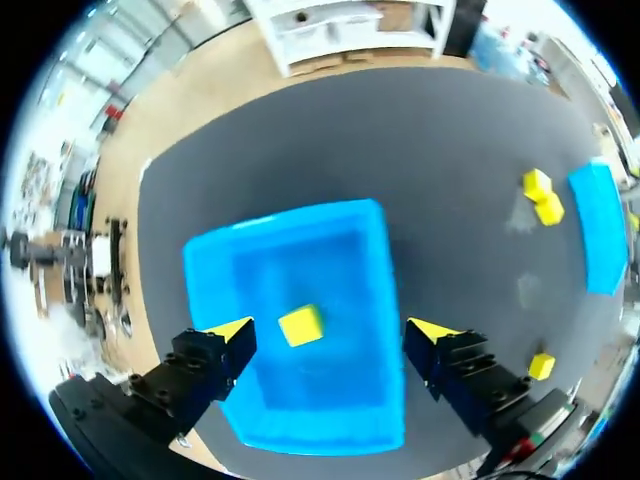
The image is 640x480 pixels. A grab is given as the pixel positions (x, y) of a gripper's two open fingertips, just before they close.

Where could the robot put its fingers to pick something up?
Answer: [[289, 303], [313, 342]]

